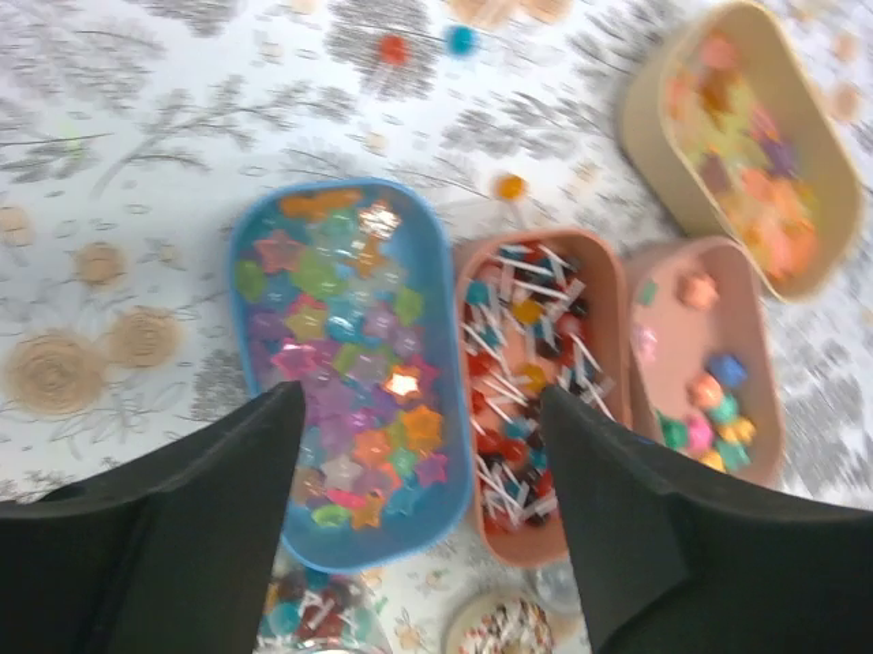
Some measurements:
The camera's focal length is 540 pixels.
(1) Does the extended centerline of the gripper come within 0.9 inches of the blue tray at <416, 245>? (Y/N)
Solution: N
(2) How far should you strafe to line up with the beige tray at <778, 78>? Roughly is fine. Reply in plain English.
Solution: The side offset from the fingertips to the beige tray at <778, 78> works out to 8 inches to the right.
